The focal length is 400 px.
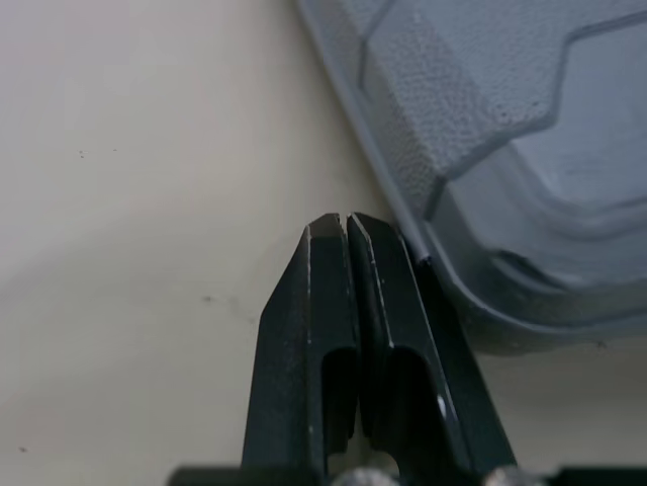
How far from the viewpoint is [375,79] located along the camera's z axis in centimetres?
7.6

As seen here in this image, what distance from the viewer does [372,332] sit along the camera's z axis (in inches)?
2.39

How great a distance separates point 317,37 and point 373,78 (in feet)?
0.160

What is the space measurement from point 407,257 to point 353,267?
0.010 metres

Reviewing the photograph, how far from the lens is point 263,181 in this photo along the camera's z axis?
11.1 centimetres

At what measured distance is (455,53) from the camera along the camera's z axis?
0.216 ft

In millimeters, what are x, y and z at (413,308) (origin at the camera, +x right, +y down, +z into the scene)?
(14, 10, 61)

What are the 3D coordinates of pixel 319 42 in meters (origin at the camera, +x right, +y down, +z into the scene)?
(-0.001, -0.058, 0.115)

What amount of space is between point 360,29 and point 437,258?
4.9 cm

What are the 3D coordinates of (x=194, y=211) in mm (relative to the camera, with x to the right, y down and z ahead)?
(-36, -9, 110)

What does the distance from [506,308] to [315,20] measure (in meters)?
0.095

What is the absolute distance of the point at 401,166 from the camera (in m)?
0.073

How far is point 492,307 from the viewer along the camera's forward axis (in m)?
0.063

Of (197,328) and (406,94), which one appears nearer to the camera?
(406,94)

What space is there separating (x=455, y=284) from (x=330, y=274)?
0.021m

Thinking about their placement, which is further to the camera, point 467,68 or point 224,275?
point 224,275

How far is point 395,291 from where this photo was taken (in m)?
0.063

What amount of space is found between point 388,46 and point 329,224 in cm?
3.6

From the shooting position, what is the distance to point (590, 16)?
0.067 m

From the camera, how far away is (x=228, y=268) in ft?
0.331
